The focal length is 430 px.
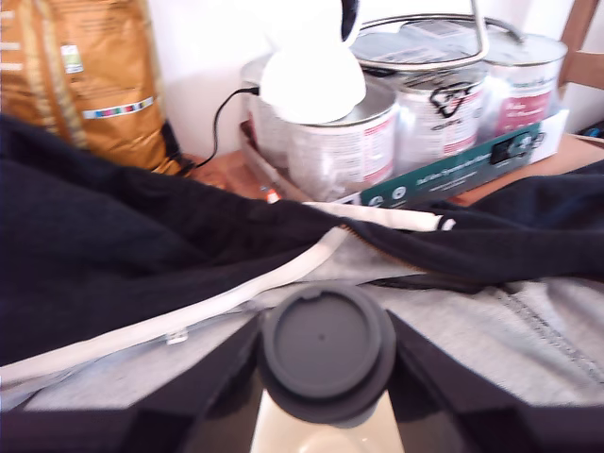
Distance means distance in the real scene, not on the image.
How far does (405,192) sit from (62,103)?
1.002 feet

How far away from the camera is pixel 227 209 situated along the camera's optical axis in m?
0.389

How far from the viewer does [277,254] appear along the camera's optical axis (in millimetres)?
356

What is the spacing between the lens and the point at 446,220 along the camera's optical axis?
34.5 cm

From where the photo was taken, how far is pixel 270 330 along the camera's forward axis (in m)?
0.104

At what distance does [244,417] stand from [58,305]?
25.4cm

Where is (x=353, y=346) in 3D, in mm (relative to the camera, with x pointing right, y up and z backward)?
(11, -28, -99)

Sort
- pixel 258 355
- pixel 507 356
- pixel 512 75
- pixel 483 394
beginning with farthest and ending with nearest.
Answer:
1. pixel 512 75
2. pixel 507 356
3. pixel 258 355
4. pixel 483 394

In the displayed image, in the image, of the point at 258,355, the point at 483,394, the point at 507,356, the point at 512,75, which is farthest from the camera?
the point at 512,75

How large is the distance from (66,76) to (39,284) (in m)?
0.166

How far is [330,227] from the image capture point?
0.351 meters

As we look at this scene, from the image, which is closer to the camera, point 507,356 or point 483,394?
point 483,394

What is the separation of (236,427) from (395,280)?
0.269 meters

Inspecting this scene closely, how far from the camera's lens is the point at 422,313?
328 mm

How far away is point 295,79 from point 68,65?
180 millimetres

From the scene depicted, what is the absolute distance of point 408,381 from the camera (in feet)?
0.328

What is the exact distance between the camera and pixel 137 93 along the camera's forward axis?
1.212 ft

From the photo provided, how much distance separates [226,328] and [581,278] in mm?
273

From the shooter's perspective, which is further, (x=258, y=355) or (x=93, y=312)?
(x=93, y=312)

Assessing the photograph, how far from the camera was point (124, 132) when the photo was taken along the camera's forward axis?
379mm

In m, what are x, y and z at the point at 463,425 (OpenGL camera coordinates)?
(0.027, -0.034, -0.073)

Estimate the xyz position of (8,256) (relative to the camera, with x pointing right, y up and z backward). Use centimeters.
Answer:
(-19.7, -2.1, -28.5)

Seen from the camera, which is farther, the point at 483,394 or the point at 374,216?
the point at 374,216
